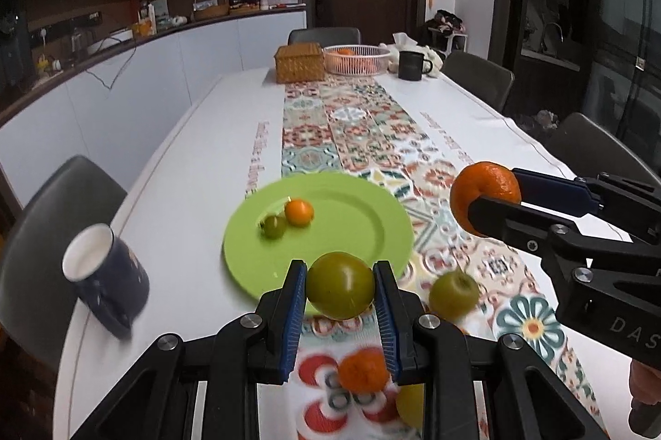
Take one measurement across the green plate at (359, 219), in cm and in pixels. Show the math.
Actual size ≈ 22.1 cm
Opposite edges: (223, 245), (407, 215)
Size in pixels = √((407 - 223)² + (245 - 215)²) = 186 px
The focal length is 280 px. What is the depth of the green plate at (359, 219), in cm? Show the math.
Distance = focal length × actual size / size in pixels = 280 × 22.1 / 186 = 33.3 cm
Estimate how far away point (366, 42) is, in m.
2.172
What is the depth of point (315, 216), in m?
0.359
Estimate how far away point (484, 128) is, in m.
0.595
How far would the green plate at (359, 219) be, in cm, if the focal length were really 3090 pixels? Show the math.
Distance = focal length × actual size / size in pixels = 3090 × 22.1 / 186 = 367.1 cm
